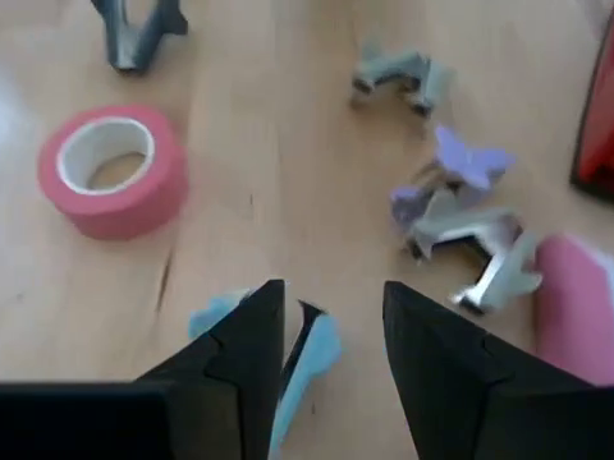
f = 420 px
The light blue staple remover at column 312, row 348 vs pixel column 230, row 53, which is nearer the lens?
Answer:
The light blue staple remover at column 312, row 348 sits closer.
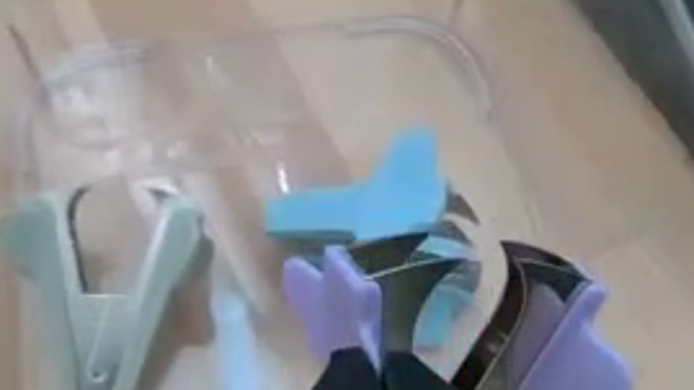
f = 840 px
Pixel column 540, row 138 vs pixel column 568, row 324, which is nearer the lens?
Answer:
Pixel column 568, row 324 sits closer.
